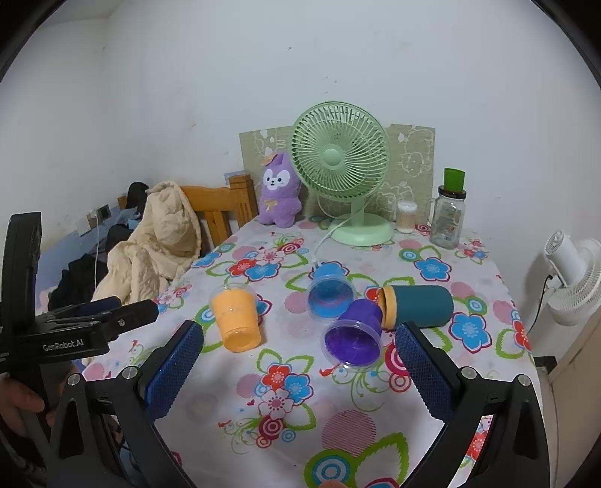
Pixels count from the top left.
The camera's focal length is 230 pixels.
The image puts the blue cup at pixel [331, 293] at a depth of 38.9 cm.
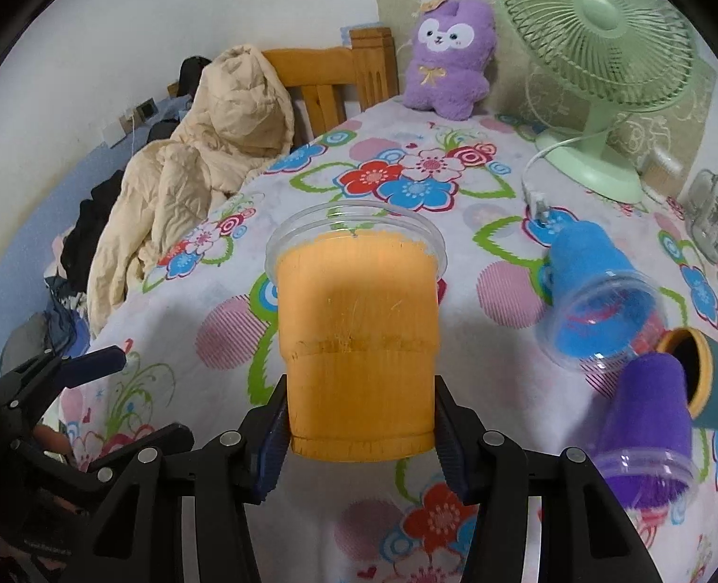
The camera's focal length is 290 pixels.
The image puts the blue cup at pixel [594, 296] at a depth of 10.7 cm.
